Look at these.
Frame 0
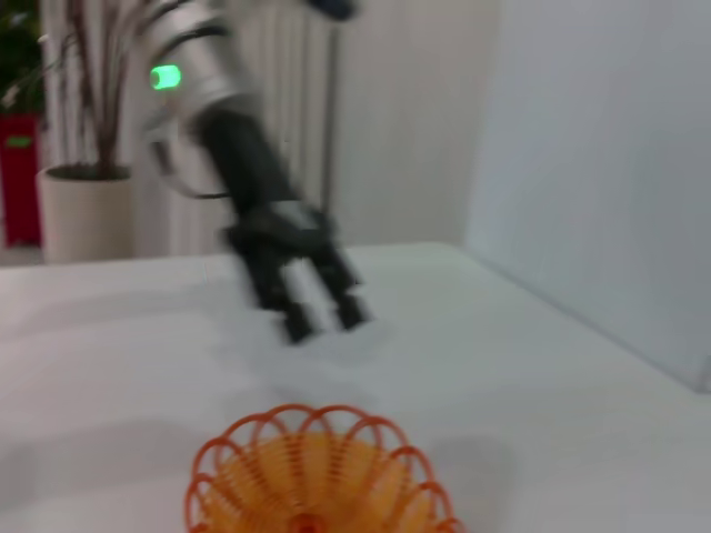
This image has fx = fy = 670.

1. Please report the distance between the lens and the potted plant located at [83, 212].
2.24 m.
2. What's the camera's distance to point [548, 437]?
0.46 m.
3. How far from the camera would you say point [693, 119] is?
0.56 m.
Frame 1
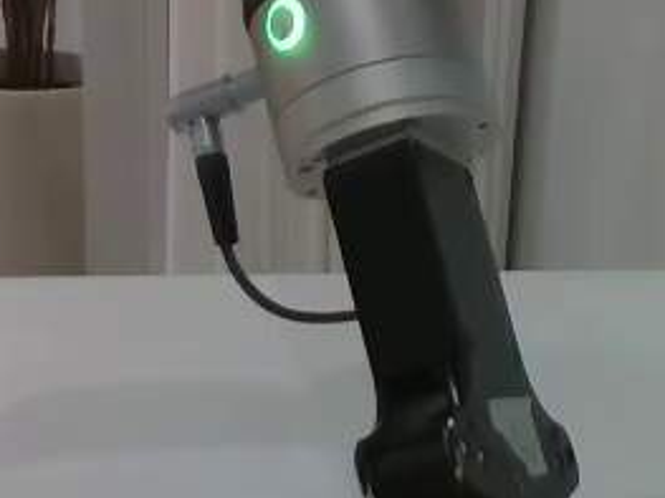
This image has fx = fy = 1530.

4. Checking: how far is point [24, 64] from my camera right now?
2.52 m.
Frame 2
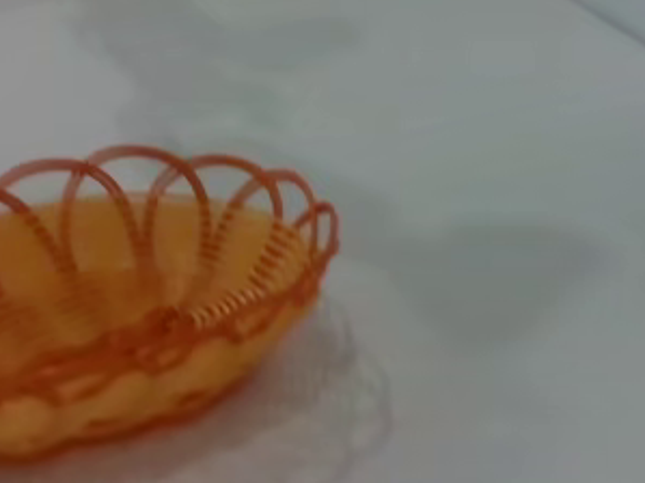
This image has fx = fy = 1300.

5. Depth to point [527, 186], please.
0.57 m.
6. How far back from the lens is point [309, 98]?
0.65 m.
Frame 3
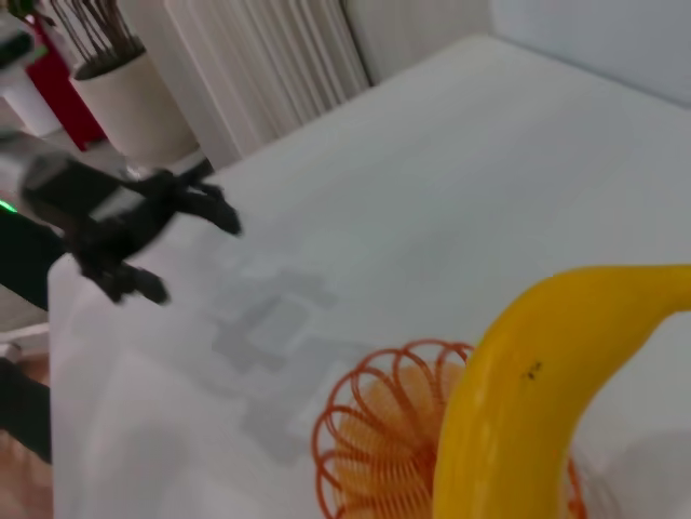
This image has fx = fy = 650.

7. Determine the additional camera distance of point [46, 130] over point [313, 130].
2.58 m.
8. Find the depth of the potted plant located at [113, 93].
2.21 m.
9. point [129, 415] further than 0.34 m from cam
Yes.
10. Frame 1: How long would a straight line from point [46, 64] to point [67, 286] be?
1.81 m.
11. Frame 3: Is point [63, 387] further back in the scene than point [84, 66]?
No.
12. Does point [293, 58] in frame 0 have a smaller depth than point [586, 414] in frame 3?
No.
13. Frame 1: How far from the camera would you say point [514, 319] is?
0.75 m.
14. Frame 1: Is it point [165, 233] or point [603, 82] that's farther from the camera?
Point [165, 233].
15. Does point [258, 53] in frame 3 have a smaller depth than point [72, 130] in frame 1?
Yes.
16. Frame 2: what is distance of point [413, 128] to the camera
0.63 m.
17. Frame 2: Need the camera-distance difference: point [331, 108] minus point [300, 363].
0.21 m.
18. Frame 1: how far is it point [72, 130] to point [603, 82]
1.05 m.
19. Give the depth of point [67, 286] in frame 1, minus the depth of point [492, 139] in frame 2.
0.16 m.
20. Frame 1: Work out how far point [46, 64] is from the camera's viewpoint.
2.53 m.
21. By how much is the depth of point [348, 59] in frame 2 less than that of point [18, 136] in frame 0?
2.23 m.
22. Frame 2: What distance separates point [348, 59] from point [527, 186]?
0.17 m.
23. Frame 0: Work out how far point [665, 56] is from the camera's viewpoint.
0.58 m.
